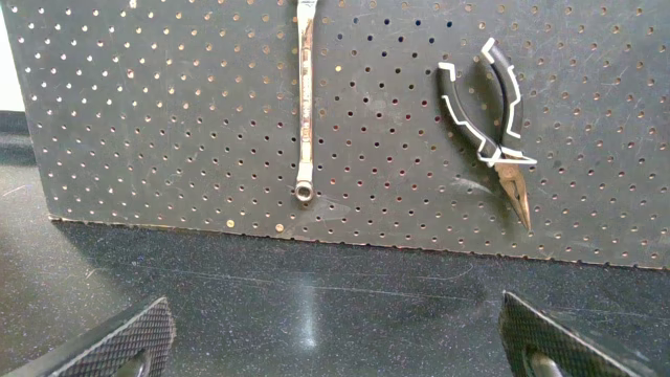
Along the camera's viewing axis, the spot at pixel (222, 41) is 11.8 in out.
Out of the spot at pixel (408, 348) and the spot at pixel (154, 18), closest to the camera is the spot at pixel (408, 348).
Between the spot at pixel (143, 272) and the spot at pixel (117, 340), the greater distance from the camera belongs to the spot at pixel (143, 272).
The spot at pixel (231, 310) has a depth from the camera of 11.0 in.
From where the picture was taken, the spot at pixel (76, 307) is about 10.9 in away.
